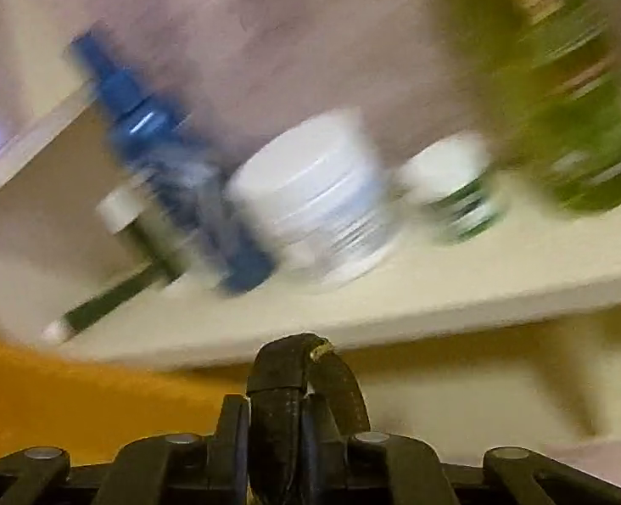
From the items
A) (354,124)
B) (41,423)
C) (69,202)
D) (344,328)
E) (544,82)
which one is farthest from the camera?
(69,202)

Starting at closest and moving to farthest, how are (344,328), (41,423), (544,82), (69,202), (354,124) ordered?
(544,82) → (344,328) → (354,124) → (41,423) → (69,202)

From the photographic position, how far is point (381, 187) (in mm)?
282

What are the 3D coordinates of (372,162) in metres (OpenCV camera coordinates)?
(0.028, -0.040, 0.281)

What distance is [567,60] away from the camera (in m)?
0.199

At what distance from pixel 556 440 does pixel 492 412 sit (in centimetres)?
4.4

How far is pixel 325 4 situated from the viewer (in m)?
0.260

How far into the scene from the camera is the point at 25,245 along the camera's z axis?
1.365 ft

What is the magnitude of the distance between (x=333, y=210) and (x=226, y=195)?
6.7cm

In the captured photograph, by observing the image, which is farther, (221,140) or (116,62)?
(221,140)

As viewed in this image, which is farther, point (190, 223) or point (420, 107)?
point (190, 223)

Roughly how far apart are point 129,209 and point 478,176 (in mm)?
199

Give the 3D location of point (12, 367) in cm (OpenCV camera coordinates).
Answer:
(-19.0, 7.4, 36.9)

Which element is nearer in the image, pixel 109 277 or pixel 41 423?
pixel 41 423

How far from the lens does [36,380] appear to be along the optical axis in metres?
0.365

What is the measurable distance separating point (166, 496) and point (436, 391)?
287 mm

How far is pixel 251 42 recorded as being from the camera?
0.281 m

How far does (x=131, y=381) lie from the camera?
0.338 m

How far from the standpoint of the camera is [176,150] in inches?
11.56

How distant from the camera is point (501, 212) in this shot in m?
0.266

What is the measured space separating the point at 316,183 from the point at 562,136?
0.337ft

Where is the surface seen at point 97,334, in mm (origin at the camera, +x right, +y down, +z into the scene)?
(-138, 53, 392)

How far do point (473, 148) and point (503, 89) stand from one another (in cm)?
4.2
